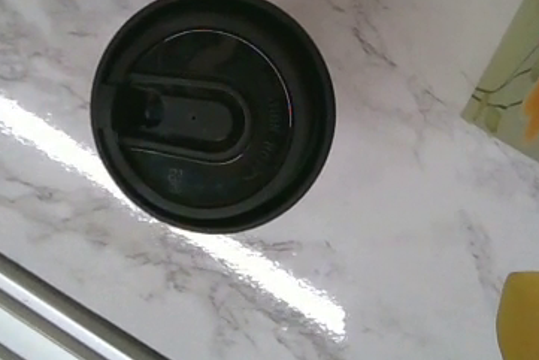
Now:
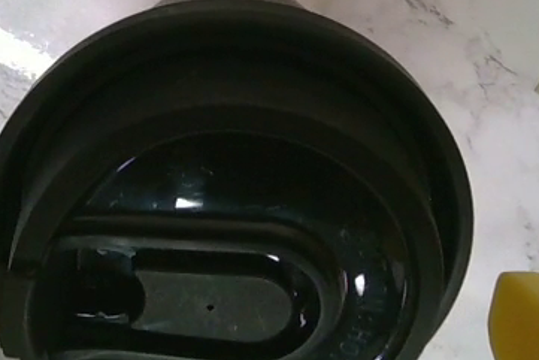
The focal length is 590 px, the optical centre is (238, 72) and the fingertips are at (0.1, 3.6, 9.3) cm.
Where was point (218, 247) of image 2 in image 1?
[200, 85]
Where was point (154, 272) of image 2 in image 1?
[169, 97]
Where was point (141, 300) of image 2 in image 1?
[162, 113]
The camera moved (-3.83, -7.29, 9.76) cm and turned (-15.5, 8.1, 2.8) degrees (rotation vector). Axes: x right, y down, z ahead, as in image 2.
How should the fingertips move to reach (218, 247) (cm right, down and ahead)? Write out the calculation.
In image 1: (200, 85)
Lens distortion: small
Without the rotation = (200, 85) rotated by (15.5, -8.1, -2.8) degrees = (109, -75)
Parallax in y = -75 - 247 = -322 px
Pixels from centre = -75 - 72 = -147 px
Depth = (focal length × move down - pixels from centre × move ahead) / parallax = (590 × (-7.29) - (-147) × 9.76) / (-322) = (-4301.1 - (-1434.72)) / (-322) = -2866.38 / (-322) = 8.9 cm
Right of the camera = (x - centre x) × depth / focal length = (218 - 238) × 8.9 / 590 = -0.3 cm
Down from the camera = (y - centre y) × depth / focal length = (247 - 72) × 8.9 / 590 = 2.6 cm
Offset = (right, down, depth) - fingertips = (-0.3, 2.6, 8.9) - (0.1, 3.6, 9.3) = (-0.4, -1.0, -0.4) cm
Would the fingertips close on that exact spot? maybe
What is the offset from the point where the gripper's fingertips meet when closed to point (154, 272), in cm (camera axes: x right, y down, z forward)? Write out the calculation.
In image 1: (169, 97)
Lens distortion: small
Without the rotation = (169, 97) rotated by (15.5, -8.1, -2.8) degrees = (76, -61)
Parallax in y = -61 - 272 = -333 px
Pixels from centre = -61 - 72 = -133 px
Depth = (focal length × move down - pixels from centre × move ahead) / parallax = (590 × (-7.29) - (-133) × 9.76) / (-333) = (-4301.1 - (-1298.08)) / (-333) = -3003.02 / (-333) = 9.0 cm
Right of the camera = (x - centre x) × depth / focal length = (154 - 238) × 9.0 / 590 = -1.3 cm
Down from the camera = (y - centre y) × depth / focal length = (272 - 72) × 9.0 / 590 = 3.1 cm
Offset = (right, down, depth) - fingertips = (-1.3, 3.1, 9.0) - (0.1, 3.6, 9.3) = (-1.4, -0.5, -0.3) cm
Would the fingertips close on that exact spot? yes
